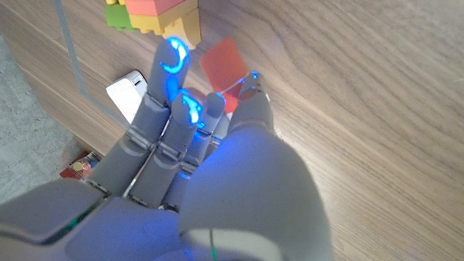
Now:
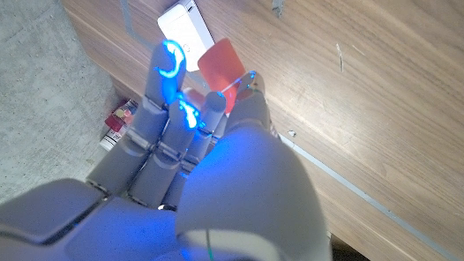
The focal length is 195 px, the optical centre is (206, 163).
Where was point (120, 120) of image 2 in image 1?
[76, 173]
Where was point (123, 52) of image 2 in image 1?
[78, 110]
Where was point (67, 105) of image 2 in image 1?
[12, 158]
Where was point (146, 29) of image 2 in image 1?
[100, 94]
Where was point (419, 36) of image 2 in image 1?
[348, 131]
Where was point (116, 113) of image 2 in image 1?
[73, 166]
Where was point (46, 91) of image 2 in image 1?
out of view
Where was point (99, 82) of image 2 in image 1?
[56, 134]
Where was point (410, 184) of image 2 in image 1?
[368, 260]
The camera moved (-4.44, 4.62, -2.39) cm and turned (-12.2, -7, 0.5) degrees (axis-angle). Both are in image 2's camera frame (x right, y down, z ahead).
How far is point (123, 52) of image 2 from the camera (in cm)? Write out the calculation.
In image 1: (78, 110)
Lens distortion: small, but non-square pixels can throw off triangulation
Depth by eye ≈ 52.0 cm
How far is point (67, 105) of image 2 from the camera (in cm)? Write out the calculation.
In image 1: (12, 158)
Lens distortion: small
Corrected for the turn = (12, 158) rotated by (12.2, 7, -0.5) degrees = (50, 120)
Disparity in x = 50 − 67 = -17 px
Pixels from centre = 50 − 206 = -156 px
Depth = (focal length × move right − pixels from centre × move ahead) ÷ disparity = (195 × (-4.44) − (-156) × (-2.39)) ÷ (-17) = (-865.8 − 372.84) ÷ (-17) = -1238.64 ÷ (-17) = 72.9 cm
